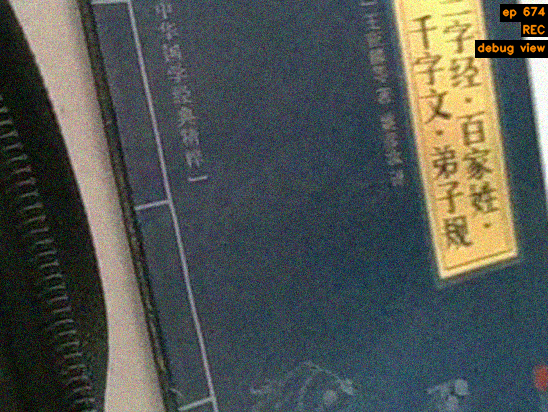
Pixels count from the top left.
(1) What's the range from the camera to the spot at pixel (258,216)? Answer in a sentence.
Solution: From the viewpoint of this photo, the spot at pixel (258,216) is 182 mm away.
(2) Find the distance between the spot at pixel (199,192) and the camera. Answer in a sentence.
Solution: Along the camera's viewing axis, the spot at pixel (199,192) is 175 mm out.
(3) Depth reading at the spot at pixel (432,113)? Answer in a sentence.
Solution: The z-distance from the camera to the spot at pixel (432,113) is 206 mm.
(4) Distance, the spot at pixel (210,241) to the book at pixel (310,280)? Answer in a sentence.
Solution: distance from the spot at pixel (210,241) to the book at pixel (310,280) is roughly 30 mm
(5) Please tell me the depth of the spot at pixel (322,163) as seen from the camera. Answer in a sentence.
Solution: The spot at pixel (322,163) lies at roughly 190 mm from the camera.
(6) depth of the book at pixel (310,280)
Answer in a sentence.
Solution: The book at pixel (310,280) appears at a camera distance of 188 mm.
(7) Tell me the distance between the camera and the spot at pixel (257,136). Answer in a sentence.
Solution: Relative to the camera, the spot at pixel (257,136) sits at a depth of 182 mm.
